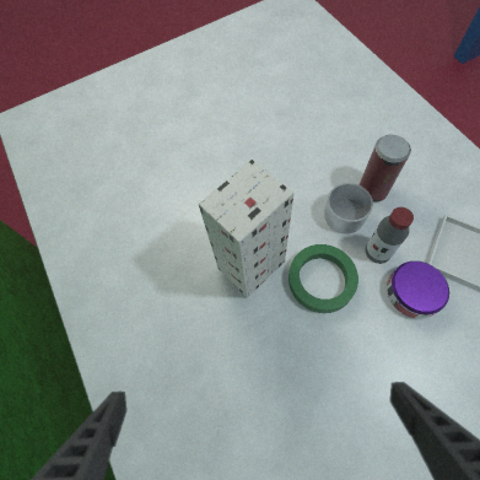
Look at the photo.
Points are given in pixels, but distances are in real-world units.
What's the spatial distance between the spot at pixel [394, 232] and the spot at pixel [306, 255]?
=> ~15cm
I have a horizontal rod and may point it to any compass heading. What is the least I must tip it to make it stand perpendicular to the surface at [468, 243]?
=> ~90°
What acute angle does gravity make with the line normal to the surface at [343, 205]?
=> ~2°
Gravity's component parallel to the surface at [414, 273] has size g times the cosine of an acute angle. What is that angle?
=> ~90°
